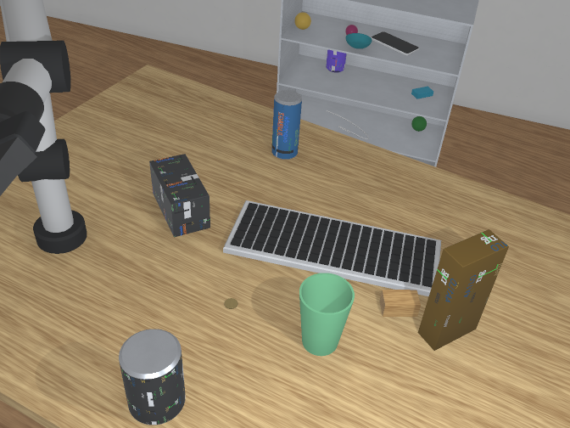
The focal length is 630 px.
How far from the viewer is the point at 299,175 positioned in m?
1.231

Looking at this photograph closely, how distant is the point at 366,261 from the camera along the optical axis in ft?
3.419

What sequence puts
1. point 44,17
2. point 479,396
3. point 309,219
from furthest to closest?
point 309,219, point 479,396, point 44,17

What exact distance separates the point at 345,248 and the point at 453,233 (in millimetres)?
214

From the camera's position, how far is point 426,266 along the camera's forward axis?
3.399 ft

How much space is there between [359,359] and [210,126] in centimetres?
64.6

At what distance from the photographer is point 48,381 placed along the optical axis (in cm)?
86.0

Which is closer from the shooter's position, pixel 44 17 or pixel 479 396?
pixel 44 17

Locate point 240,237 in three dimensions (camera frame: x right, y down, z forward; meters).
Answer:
(-0.075, 0.039, 1.066)

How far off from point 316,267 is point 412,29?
1427mm

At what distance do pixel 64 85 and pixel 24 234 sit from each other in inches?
16.34

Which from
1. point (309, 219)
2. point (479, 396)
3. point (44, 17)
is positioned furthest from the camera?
point (309, 219)

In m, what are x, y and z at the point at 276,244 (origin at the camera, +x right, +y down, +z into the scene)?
(-0.015, 0.051, 1.060)

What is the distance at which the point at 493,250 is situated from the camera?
32.86 inches

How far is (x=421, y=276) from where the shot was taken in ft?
3.353

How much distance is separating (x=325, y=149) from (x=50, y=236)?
565 mm

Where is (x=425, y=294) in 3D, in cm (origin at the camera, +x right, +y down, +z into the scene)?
(22.7, 13.0, 100.4)

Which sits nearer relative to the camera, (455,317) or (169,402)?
(169,402)

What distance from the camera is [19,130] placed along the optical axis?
61.0 centimetres

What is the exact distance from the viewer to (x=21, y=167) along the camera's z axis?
0.602 metres

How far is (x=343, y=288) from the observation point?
2.905 feet

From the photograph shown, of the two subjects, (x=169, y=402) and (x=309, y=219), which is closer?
(x=169, y=402)

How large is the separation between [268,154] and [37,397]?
2.095 feet
